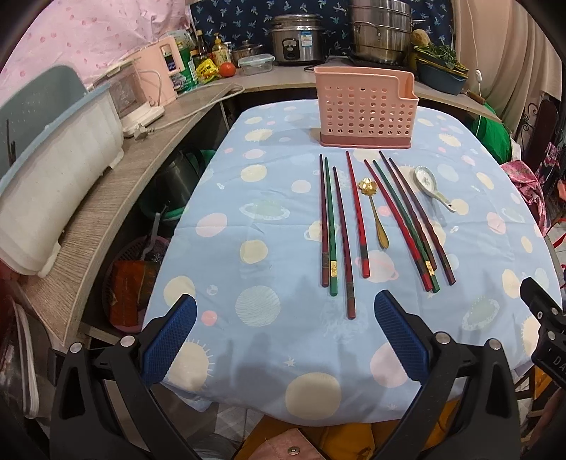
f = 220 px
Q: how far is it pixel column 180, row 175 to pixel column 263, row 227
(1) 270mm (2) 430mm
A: (2) 430mm
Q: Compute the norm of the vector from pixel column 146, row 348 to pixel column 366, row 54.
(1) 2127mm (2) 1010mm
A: (2) 1010mm
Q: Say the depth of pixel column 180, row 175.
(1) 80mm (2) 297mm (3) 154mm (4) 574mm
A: (4) 574mm
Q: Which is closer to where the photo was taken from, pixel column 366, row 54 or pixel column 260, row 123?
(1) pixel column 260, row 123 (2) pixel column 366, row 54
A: (1) pixel column 260, row 123
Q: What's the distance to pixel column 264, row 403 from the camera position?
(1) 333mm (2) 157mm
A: (2) 157mm
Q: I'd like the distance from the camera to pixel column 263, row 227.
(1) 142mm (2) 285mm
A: (2) 285mm
